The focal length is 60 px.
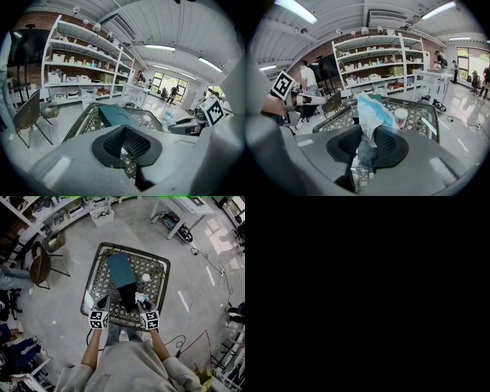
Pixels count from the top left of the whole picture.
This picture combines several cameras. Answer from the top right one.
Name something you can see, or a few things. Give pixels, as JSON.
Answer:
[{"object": "wrapper", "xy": [369, 109]}]

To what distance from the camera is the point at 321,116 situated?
1.528 meters

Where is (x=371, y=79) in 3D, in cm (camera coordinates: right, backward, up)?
(8.4, -164.7, 49.2)

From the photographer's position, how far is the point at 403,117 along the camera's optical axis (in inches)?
8.14

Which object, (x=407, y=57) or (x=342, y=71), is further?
(x=407, y=57)

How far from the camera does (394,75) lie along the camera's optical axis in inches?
64.54

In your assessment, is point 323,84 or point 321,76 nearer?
point 321,76

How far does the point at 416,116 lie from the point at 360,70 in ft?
7.055

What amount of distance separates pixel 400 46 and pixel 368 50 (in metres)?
1.492

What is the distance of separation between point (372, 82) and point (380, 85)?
274mm

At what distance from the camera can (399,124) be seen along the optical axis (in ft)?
0.746

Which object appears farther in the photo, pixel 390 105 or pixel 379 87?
pixel 379 87

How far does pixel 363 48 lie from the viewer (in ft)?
5.568

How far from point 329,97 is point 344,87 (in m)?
1.296

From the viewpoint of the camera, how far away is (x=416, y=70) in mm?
1594

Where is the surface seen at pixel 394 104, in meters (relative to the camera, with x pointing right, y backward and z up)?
(0.196, -0.414, -0.059)

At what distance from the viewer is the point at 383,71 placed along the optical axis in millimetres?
2086

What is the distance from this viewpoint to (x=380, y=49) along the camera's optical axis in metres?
1.272
